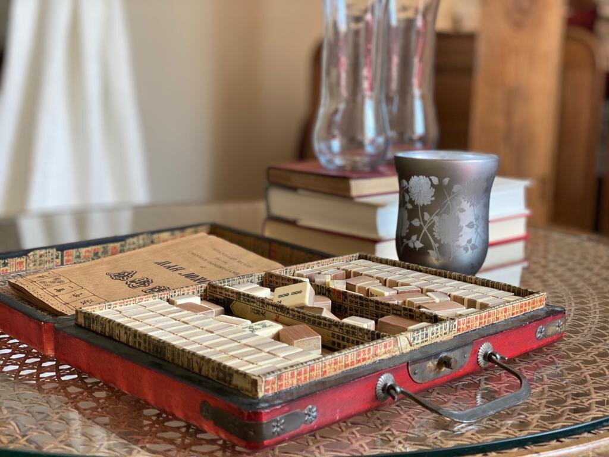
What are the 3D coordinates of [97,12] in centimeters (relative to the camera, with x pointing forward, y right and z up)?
(195, -53, 55)

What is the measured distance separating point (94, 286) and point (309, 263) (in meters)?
0.18

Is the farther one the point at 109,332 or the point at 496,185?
the point at 496,185

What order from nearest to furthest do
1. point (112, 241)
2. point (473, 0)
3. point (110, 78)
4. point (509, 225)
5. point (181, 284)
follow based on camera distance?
point (181, 284), point (112, 241), point (509, 225), point (110, 78), point (473, 0)

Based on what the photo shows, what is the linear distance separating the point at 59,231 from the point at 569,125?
191 cm

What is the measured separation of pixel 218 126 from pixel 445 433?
7.72 feet

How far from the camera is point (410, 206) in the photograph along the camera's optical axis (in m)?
0.67

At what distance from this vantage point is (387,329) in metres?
0.49

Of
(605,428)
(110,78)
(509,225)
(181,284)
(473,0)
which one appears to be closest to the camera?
(605,428)

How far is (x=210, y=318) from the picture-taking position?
1.59ft

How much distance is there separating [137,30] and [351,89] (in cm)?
160

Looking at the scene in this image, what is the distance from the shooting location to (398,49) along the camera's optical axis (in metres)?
1.05

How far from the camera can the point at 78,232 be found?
1.05 meters

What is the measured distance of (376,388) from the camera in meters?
0.44

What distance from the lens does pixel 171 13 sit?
7.98ft

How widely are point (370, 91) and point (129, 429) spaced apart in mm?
595

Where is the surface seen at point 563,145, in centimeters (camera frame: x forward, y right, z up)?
(254, 87, 28)

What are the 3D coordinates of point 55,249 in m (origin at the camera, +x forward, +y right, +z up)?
(0.75, -0.25, -0.02)

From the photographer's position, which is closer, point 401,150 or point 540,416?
point 540,416

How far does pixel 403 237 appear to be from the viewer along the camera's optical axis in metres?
0.69

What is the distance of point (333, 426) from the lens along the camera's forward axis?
429 mm

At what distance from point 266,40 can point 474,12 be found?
3.21ft

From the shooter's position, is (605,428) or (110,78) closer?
(605,428)
